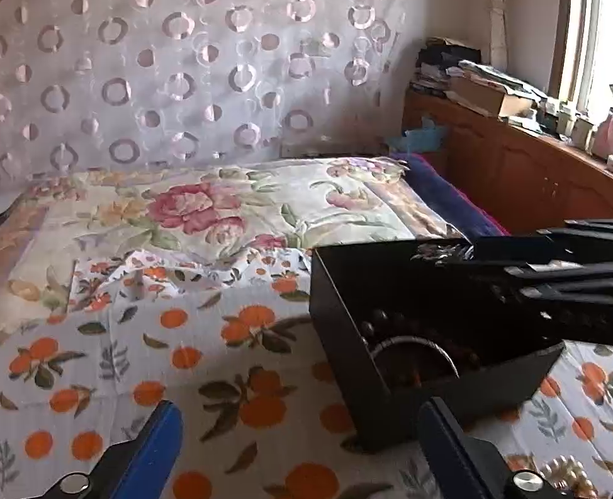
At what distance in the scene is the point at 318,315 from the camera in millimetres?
264

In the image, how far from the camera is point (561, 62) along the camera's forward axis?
1.511 m

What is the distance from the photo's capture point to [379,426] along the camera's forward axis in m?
0.175

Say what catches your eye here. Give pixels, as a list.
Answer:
- box (347,304)

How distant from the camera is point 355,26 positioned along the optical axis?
6.123 feet

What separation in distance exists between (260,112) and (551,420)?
6.653ft

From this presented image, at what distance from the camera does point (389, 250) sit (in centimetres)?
28.0

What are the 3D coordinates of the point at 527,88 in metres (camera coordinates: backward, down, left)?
(-1.516, -0.802, -1.034)

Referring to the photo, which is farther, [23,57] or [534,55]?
[534,55]

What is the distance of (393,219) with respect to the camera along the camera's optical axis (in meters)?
1.062

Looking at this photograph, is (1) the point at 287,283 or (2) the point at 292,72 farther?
(2) the point at 292,72

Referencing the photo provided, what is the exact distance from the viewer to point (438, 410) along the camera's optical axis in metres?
0.097

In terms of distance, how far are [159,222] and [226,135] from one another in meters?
1.156

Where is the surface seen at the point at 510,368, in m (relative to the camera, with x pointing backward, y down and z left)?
(-0.182, 0.061, -0.111)

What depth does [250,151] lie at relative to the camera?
82.30 inches

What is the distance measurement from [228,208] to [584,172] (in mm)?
1279

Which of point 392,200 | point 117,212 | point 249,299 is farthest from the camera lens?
point 392,200

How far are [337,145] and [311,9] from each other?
81.3 cm
